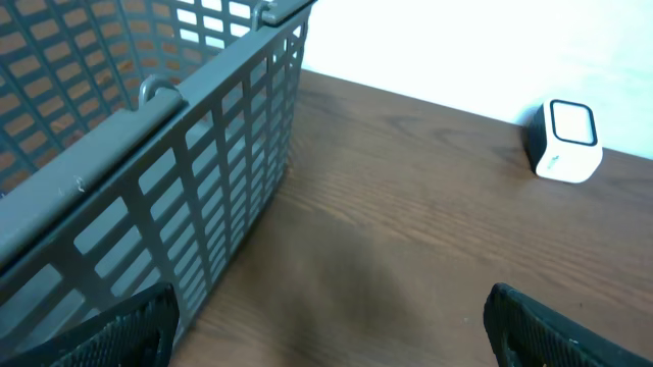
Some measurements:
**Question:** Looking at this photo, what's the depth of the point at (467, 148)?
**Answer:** approximately 0.569 m

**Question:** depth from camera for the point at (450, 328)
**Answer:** approximately 0.361 m

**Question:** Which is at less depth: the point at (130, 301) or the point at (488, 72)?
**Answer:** the point at (130, 301)

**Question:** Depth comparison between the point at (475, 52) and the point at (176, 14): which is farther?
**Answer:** the point at (475, 52)

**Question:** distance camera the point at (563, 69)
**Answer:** approximately 0.548 m

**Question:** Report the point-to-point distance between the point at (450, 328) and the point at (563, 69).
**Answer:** approximately 0.474 m

